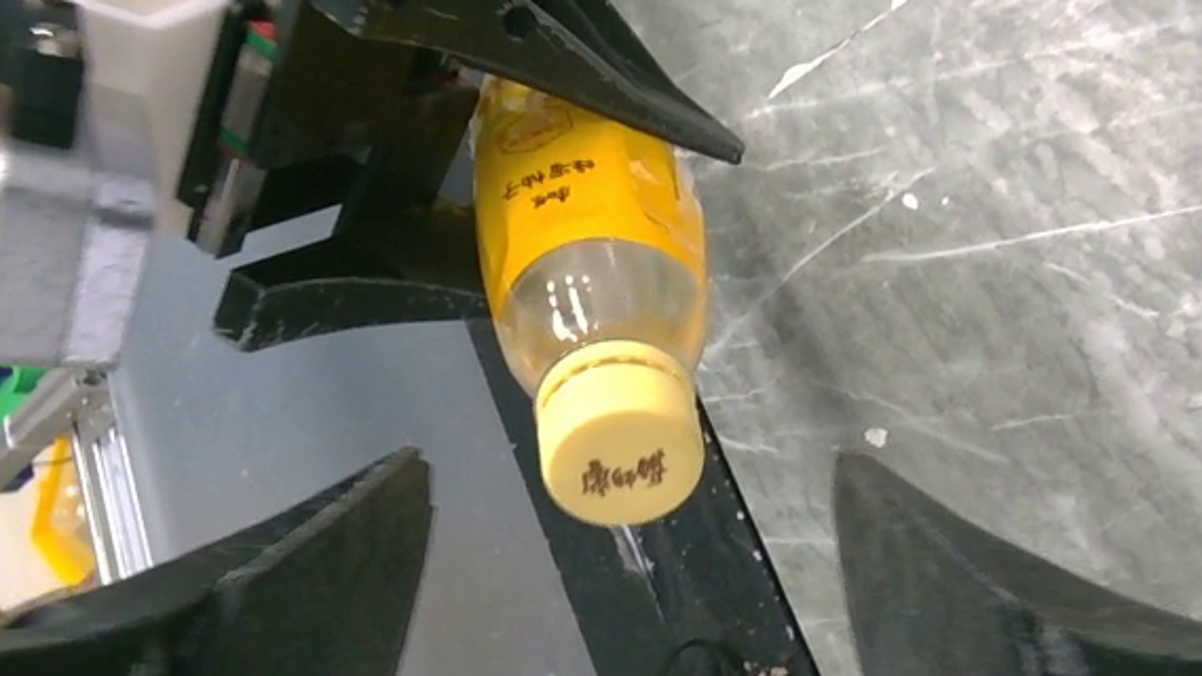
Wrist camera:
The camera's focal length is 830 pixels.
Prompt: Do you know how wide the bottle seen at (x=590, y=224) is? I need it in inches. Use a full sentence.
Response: The width across the bottle seen at (x=590, y=224) works out to 1.9 inches.

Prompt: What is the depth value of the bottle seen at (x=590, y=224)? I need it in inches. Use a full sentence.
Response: From the viewpoint of this photo, the bottle seen at (x=590, y=224) is 7.0 inches away.

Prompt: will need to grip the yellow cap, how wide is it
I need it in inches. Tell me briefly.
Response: For the yellow cap, the width is 1.1 inches.

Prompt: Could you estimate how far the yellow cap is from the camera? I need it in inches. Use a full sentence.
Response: The photo places the yellow cap at a depth of 5.6 inches.

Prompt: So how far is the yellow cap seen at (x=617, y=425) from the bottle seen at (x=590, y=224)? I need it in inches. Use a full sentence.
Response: The distance of the yellow cap seen at (x=617, y=425) from the bottle seen at (x=590, y=224) is about 2.1 inches.

